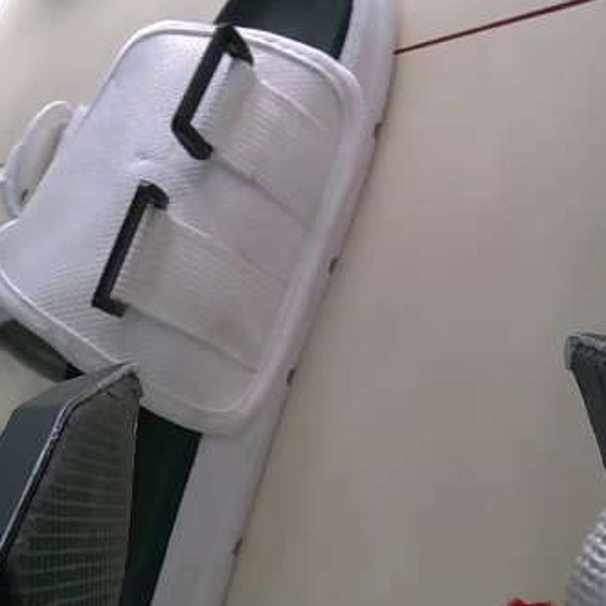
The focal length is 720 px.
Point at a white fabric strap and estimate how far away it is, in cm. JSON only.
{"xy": [180, 276], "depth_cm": 17.5}
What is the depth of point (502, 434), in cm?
14.7
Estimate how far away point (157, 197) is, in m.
0.17
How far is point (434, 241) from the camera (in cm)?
17.6
